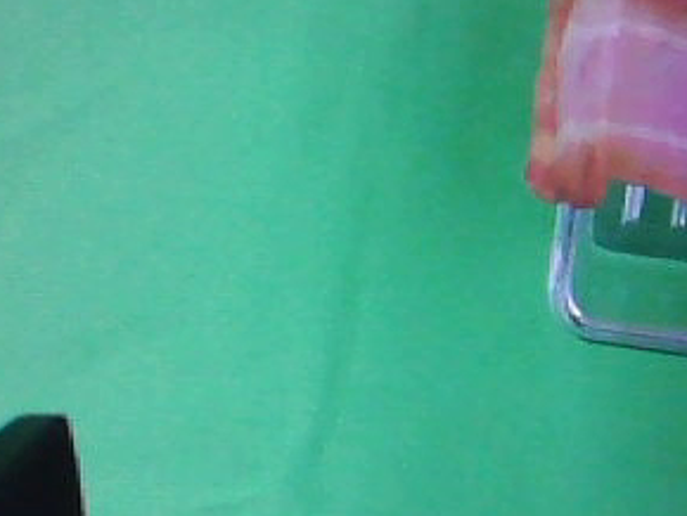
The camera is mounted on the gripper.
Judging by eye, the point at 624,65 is 24.8 cm from the camera.
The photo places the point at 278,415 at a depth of 29.6 cm.
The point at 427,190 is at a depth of 27.5 cm.
